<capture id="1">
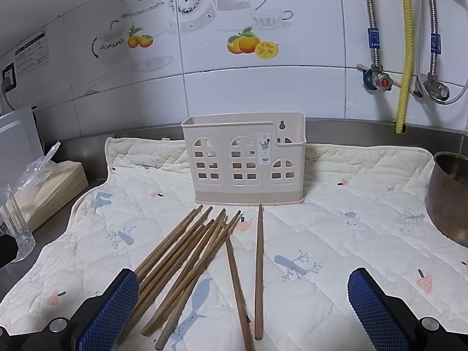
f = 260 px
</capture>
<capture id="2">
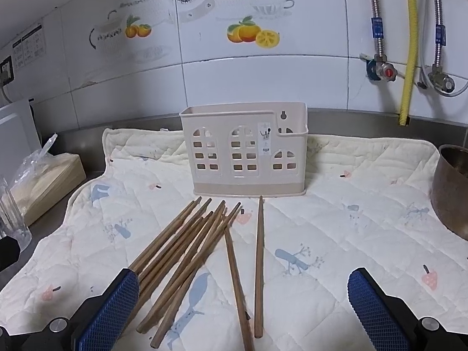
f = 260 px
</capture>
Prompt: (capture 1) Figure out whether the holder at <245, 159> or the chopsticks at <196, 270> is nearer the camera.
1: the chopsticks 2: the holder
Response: 1: the chopsticks

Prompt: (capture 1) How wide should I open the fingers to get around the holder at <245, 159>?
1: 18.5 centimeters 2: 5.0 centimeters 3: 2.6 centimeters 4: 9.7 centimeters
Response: 1: 18.5 centimeters

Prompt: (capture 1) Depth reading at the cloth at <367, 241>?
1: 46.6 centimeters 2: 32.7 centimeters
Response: 2: 32.7 centimeters

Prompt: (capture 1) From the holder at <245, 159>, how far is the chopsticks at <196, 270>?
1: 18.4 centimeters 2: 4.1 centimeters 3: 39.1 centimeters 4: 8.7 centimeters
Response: 1: 18.4 centimeters

